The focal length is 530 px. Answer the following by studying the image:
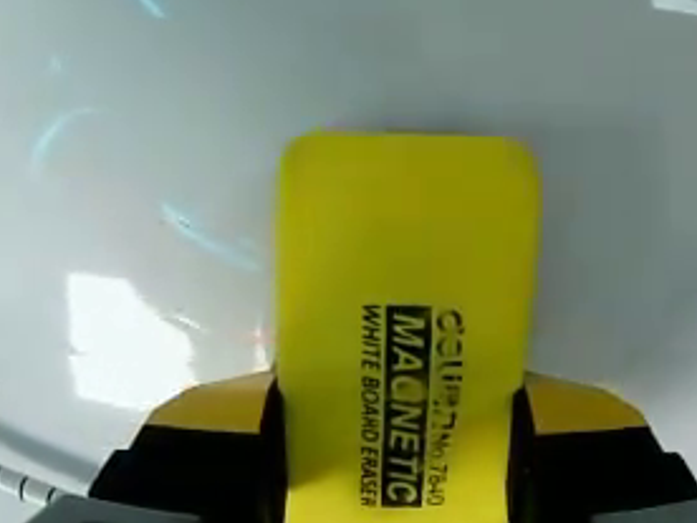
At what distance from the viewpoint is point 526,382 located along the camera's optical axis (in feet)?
0.32

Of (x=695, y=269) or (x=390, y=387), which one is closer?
(x=390, y=387)

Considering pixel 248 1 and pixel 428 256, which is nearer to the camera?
pixel 428 256

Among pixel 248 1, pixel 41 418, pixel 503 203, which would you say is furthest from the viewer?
pixel 41 418

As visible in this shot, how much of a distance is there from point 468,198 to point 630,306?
0.206ft

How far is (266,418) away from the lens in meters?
0.09

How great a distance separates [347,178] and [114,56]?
76 millimetres

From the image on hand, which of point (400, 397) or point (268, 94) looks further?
point (268, 94)

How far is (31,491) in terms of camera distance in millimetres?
141

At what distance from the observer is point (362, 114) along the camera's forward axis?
4.67 inches

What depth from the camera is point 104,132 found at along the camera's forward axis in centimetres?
12.3

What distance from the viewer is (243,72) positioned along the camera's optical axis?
0.12 metres

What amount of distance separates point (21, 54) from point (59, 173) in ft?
0.12

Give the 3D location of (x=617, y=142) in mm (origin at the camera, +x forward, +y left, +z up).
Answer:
(115, -65, 27)

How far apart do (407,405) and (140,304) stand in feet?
0.24

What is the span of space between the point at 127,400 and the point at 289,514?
0.192 feet

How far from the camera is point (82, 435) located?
0.14 m

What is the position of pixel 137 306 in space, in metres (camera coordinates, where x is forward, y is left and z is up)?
(0.129, 0.053, -0.013)

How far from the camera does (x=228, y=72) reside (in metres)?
0.12

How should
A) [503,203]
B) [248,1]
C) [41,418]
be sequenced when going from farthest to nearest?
[41,418] > [248,1] > [503,203]

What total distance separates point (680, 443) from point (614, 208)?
74 millimetres

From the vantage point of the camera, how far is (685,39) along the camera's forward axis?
110 millimetres

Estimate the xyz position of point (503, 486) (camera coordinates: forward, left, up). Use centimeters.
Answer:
(9.5, -2.9, -4.5)
